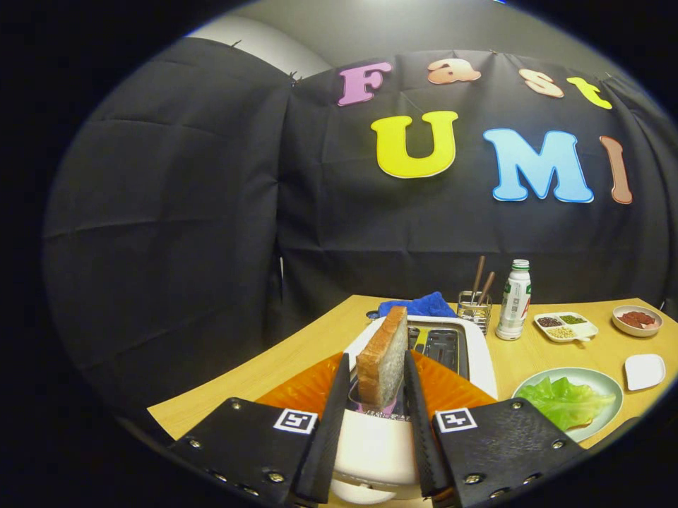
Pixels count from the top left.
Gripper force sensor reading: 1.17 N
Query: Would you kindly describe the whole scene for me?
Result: A gripper with orange fingers and black-and-white markers is holding a slice of bread over a white appliance on a light wooden table. Around it are a blue cloth, a white bottle, a plate with a green leaf, and several small dishes. Behind the table, a black curtain displays large colourful letters.
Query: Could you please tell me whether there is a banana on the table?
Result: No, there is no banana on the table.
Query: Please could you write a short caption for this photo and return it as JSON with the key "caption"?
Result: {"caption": "A gripper holds a slice of bread at a table set with food, in front of a black curtain with colourful letters."}
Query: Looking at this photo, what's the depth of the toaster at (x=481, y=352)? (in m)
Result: 0.146 meters
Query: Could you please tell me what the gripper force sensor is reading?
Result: It reads 1.17 N.
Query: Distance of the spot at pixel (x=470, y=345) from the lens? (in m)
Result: 0.162 meters
